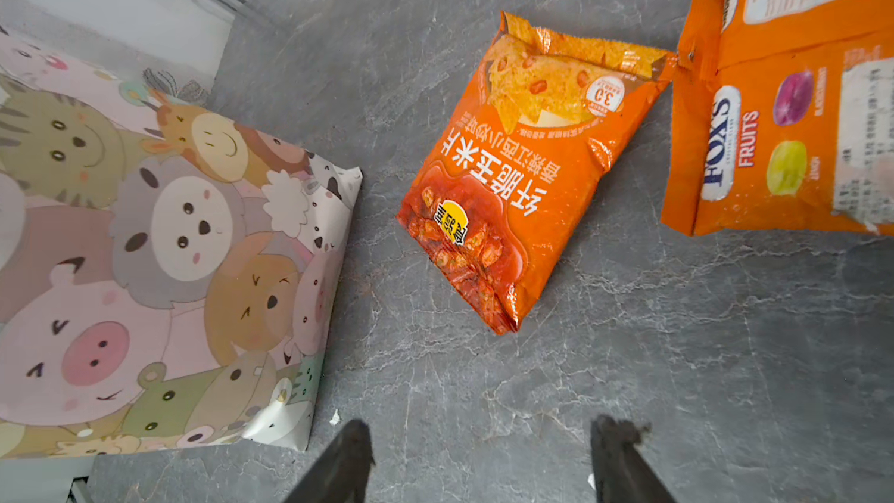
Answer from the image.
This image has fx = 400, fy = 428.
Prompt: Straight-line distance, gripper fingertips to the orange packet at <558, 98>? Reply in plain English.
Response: It's 0.165m.

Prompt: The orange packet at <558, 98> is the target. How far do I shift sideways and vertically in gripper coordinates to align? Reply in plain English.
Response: Go 0.046m to the right and 0.042m up.

